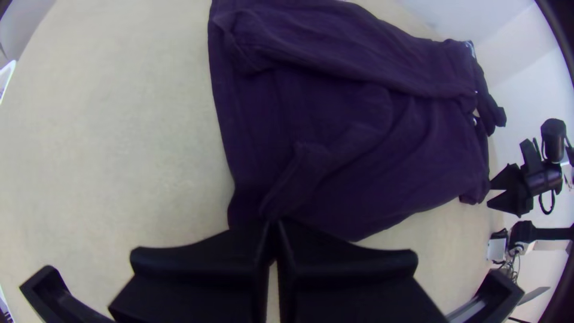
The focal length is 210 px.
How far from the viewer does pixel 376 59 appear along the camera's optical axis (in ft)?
0.574

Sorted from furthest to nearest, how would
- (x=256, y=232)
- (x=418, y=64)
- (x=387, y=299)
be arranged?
1. (x=418, y=64)
2. (x=256, y=232)
3. (x=387, y=299)

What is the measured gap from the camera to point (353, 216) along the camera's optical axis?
148mm

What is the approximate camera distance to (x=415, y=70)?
0.199m

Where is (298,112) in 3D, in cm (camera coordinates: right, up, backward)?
(2.0, 4.0, -15.1)

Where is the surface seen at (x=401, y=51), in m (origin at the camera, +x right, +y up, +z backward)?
(0.166, 0.146, -0.197)

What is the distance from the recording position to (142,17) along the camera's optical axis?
14.7 cm

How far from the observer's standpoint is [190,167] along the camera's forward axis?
134 mm

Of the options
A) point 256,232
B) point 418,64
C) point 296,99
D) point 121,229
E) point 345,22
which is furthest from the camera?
point 418,64

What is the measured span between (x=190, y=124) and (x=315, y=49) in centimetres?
12.1

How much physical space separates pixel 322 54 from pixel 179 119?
0.419 ft

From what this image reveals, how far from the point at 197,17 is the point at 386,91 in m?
0.206

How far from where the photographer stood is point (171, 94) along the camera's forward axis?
0.141 meters

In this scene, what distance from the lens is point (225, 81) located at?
14.7 centimetres

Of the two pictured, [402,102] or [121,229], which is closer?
[121,229]

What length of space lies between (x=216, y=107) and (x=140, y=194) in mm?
84

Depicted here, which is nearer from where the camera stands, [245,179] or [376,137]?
[245,179]

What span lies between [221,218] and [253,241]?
7.4 cm

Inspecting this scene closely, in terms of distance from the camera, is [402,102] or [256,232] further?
[402,102]

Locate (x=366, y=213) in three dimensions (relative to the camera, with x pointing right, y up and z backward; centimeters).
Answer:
(7.6, -3.9, -15.1)

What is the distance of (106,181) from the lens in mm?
114

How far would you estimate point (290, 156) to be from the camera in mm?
144

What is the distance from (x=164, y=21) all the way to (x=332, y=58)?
0.565 feet
